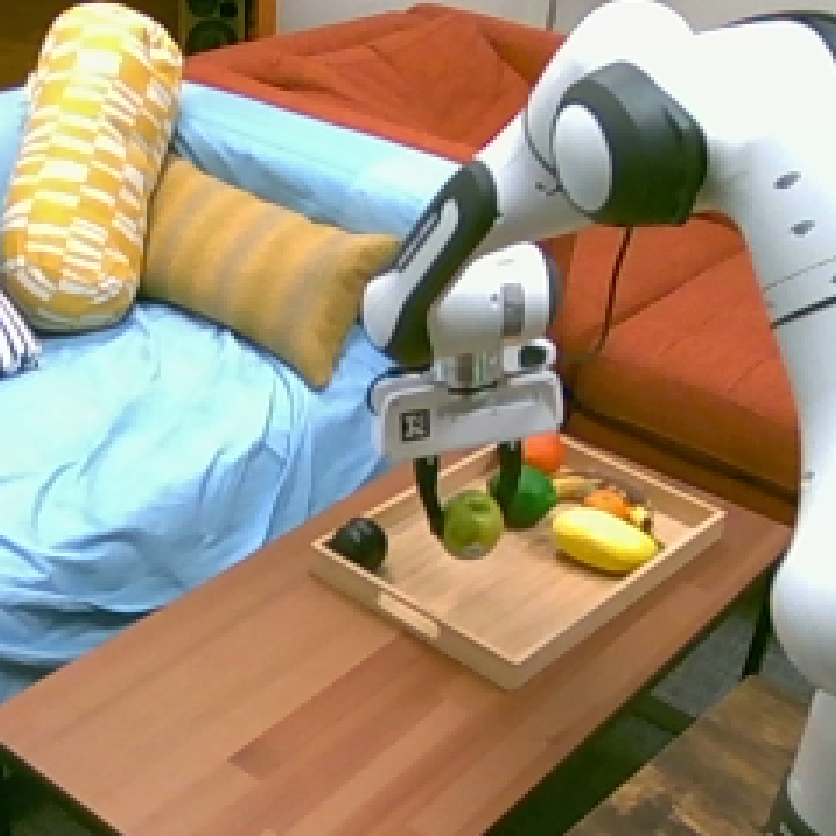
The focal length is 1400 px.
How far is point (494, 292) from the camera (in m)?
1.241
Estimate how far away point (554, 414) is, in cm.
143.4
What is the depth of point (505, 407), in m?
1.418
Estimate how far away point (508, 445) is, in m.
1.444
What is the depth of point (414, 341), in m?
1.230
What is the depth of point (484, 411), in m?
1.414
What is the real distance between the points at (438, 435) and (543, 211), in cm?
37.1
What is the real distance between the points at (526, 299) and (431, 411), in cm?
18.7
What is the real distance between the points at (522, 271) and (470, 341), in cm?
7.7
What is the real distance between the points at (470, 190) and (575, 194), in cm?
8.8
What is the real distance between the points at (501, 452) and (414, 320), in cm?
28.2
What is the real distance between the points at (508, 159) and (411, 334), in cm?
19.5
